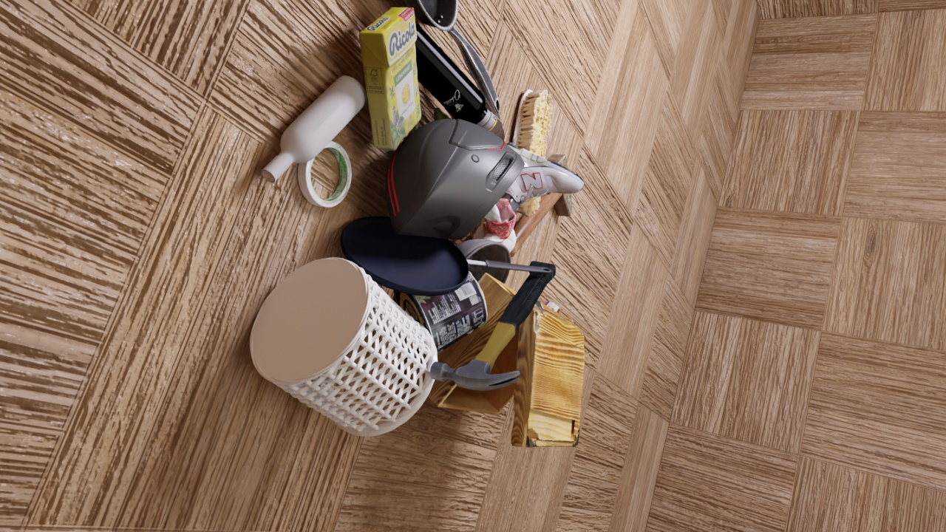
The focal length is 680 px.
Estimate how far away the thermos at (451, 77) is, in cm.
110.6
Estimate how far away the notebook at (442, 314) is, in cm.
126.4
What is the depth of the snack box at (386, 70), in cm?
99.2
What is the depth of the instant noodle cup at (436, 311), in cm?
108.7
